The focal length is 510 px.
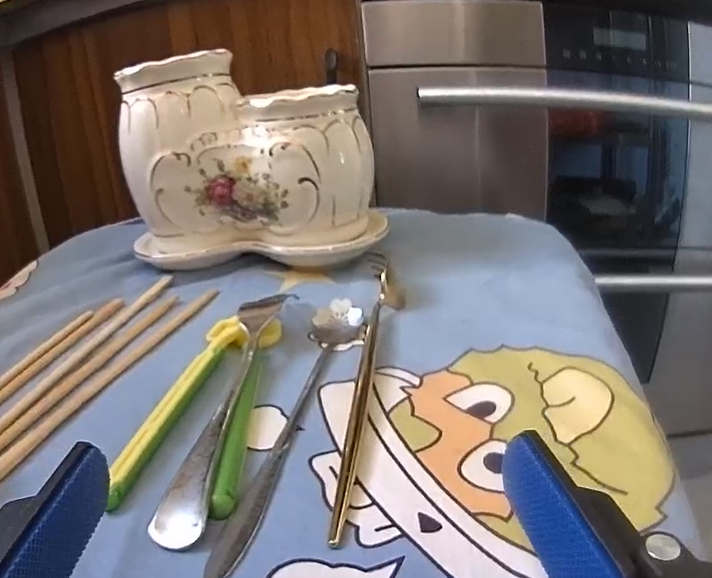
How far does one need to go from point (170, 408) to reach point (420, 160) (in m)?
0.442

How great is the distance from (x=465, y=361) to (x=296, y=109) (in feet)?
0.575

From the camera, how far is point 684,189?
538 mm

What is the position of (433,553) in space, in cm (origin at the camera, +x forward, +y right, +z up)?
(13.6, 2.4, -7.7)

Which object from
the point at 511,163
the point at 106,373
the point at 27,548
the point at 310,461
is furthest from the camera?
the point at 511,163

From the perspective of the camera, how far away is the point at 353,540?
0.143 m

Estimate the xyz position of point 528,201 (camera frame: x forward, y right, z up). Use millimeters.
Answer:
(570, 202, 102)

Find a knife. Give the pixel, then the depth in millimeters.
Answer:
(254, 500), 159 millimeters

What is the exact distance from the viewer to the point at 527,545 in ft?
0.442

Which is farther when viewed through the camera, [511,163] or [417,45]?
[511,163]

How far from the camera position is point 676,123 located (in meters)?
0.506

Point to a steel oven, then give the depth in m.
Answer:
[600, 170], 0.545 m

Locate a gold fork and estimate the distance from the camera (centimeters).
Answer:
(356, 422), 19.4 centimeters

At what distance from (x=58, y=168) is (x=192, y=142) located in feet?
1.394

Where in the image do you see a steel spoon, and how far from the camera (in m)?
[200, 478], 0.162 m

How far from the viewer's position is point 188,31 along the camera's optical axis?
515 mm

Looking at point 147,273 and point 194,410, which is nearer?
point 194,410

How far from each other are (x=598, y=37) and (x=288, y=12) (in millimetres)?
348

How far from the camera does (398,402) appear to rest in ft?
0.680

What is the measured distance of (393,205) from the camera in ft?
1.925

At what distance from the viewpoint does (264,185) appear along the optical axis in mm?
307
